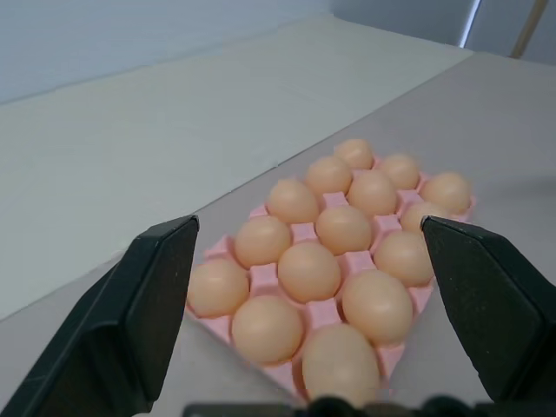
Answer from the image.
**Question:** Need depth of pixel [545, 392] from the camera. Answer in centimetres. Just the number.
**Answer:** 6.1

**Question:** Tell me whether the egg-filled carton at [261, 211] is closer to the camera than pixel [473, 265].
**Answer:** Nope.

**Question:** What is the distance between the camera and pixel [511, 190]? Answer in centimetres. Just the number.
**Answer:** 33.5

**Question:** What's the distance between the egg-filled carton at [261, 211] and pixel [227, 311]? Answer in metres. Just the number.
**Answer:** 0.085

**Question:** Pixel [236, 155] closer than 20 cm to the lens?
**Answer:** Nope.

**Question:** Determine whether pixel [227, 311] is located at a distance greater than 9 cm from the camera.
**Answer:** Yep.

